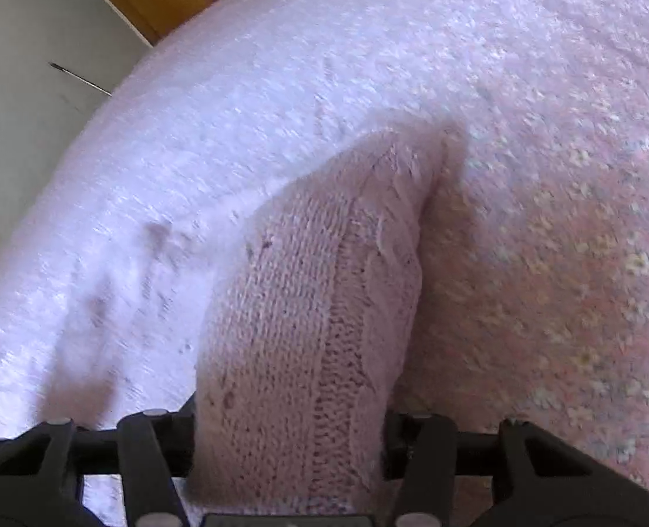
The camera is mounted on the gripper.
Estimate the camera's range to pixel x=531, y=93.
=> Close to 224 mm.
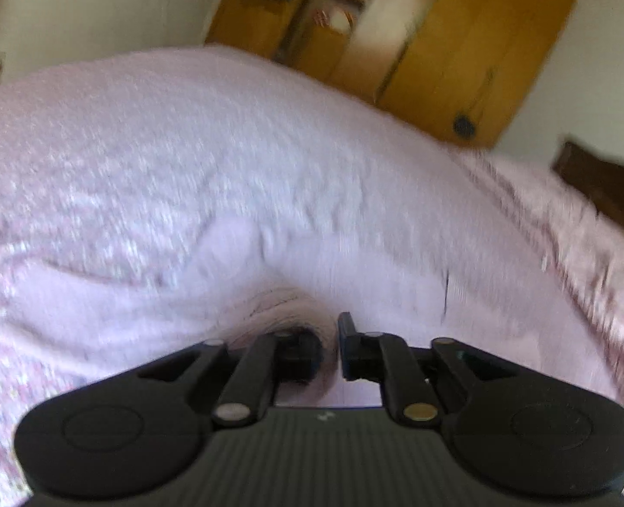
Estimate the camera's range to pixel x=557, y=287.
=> Close to 737 mm.
